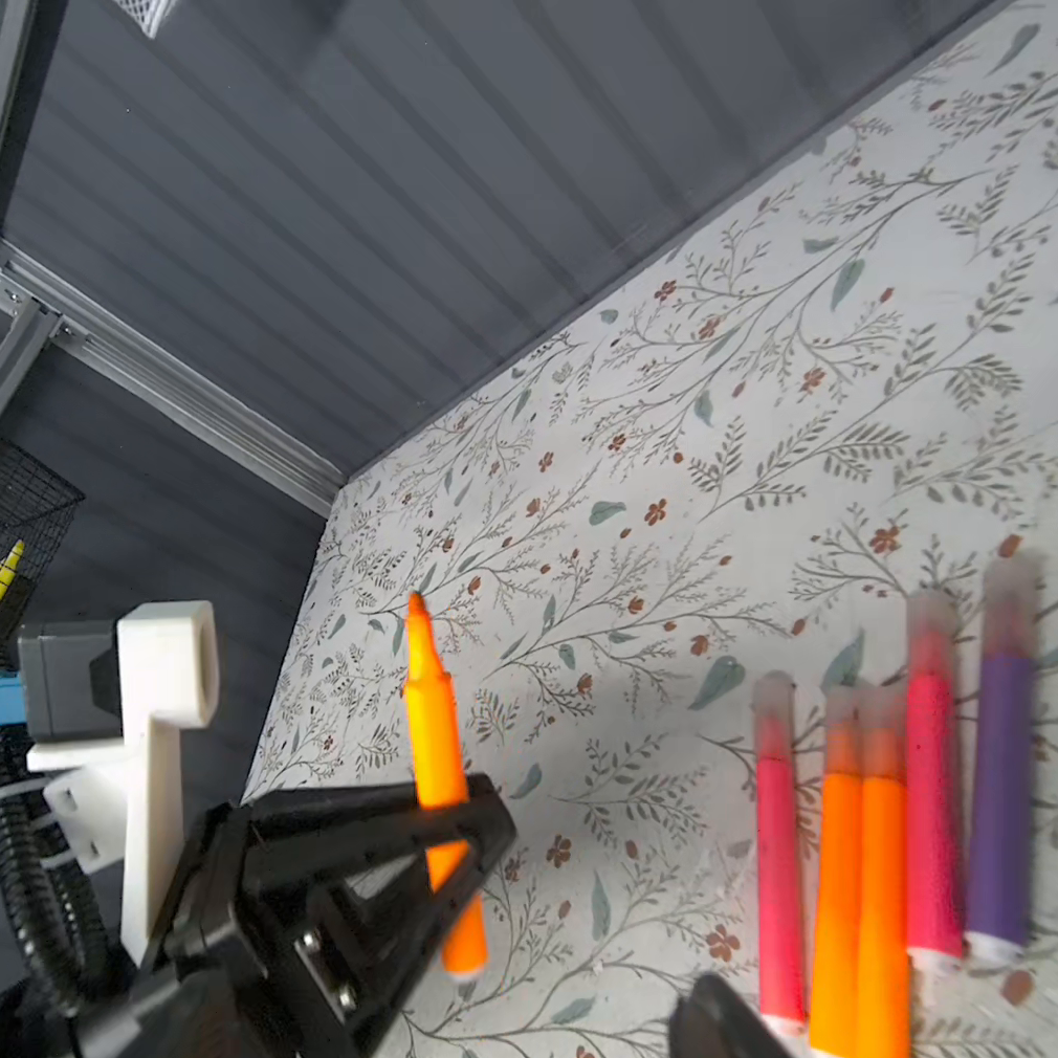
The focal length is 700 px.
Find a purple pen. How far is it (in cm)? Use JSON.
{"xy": [998, 847], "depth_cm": 22.9}
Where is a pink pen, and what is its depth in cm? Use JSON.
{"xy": [928, 612], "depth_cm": 28.0}
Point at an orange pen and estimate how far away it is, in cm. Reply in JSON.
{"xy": [425, 695], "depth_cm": 21.1}
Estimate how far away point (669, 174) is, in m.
0.546
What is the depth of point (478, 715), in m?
0.490
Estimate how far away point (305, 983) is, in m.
0.198
